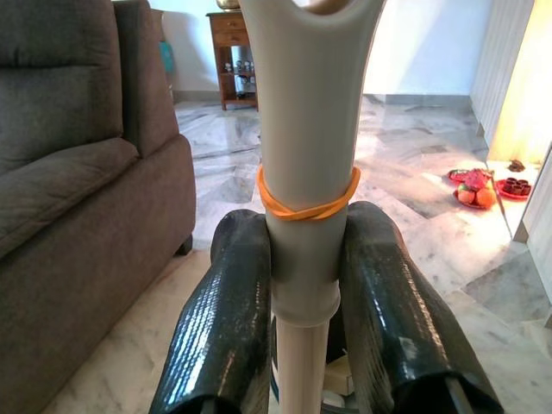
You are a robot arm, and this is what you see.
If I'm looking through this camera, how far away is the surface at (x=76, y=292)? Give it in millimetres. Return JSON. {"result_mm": 804}
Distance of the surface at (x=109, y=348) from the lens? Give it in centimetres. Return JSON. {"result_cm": 100.5}
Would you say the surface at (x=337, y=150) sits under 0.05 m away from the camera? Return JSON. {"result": false}
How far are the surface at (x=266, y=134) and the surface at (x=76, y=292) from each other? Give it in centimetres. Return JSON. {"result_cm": 89.0}
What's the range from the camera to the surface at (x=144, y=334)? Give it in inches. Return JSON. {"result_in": 41.0}
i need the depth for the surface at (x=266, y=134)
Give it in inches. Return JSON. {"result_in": 2.9}
